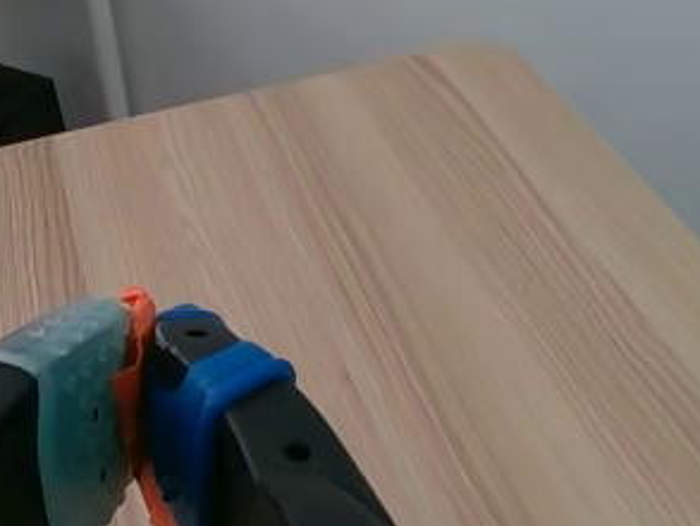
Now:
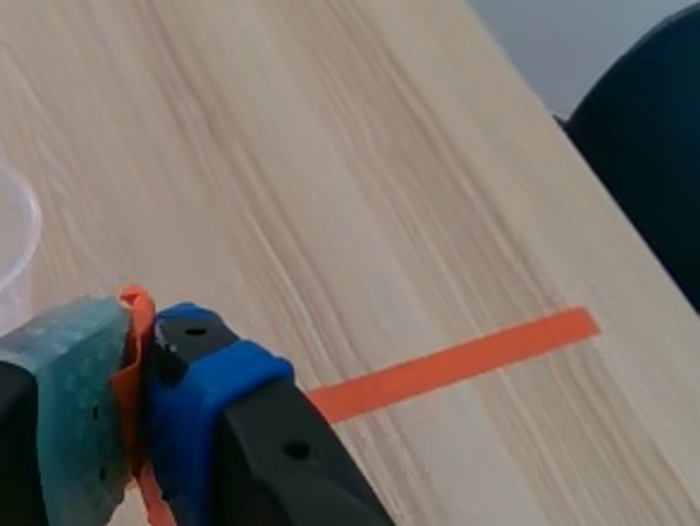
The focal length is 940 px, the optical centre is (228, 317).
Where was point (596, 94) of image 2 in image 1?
out of view
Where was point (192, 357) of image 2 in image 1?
on the gripper
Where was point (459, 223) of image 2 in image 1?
out of view
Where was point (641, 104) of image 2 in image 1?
out of view
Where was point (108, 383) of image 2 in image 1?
on the gripper
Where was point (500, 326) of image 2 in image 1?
out of view
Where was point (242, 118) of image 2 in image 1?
out of view
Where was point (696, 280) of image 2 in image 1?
out of view
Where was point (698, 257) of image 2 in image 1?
out of view
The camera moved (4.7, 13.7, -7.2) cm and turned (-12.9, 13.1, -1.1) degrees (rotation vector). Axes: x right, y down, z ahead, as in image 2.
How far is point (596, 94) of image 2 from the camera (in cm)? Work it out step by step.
Match in image 1: out of view, so can't triangulate
Depth by eye ≈ 67.3 cm
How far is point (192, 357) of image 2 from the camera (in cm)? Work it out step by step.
Match in image 1: it moves with the camera, so can't triangulate
Depth by eye ≈ 10.7 cm
